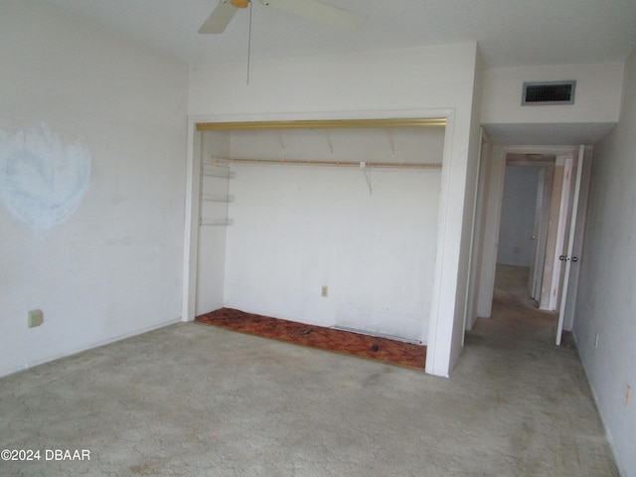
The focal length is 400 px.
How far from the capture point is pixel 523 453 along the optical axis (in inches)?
89.4

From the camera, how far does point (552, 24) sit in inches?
103

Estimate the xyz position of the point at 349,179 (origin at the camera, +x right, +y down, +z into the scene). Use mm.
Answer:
(331, -625, 4254)

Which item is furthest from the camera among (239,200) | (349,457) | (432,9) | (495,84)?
(239,200)

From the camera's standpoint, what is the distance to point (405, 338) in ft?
13.4

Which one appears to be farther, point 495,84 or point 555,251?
point 555,251

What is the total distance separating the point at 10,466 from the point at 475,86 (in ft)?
12.2

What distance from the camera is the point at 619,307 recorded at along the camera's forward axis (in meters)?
2.54

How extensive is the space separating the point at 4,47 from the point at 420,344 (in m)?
4.04

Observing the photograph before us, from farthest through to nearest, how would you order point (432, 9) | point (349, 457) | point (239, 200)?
1. point (239, 200)
2. point (432, 9)
3. point (349, 457)

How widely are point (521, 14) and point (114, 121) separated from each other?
10.2 ft

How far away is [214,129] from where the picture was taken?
4.03 m

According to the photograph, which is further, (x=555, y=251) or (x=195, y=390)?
(x=555, y=251)

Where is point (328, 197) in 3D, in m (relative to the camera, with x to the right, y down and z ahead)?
(0.11, -0.45, 4.36)

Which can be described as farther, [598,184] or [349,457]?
[598,184]

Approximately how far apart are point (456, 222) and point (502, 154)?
2479 millimetres

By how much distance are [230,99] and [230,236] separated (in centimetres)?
162

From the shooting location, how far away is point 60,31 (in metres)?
2.88

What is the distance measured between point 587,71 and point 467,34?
1.19 meters

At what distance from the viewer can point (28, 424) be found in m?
2.25

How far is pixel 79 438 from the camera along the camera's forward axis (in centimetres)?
216

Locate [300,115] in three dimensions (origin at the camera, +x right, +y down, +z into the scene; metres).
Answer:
(-0.16, -1.10, 3.60)

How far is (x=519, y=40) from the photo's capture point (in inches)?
113
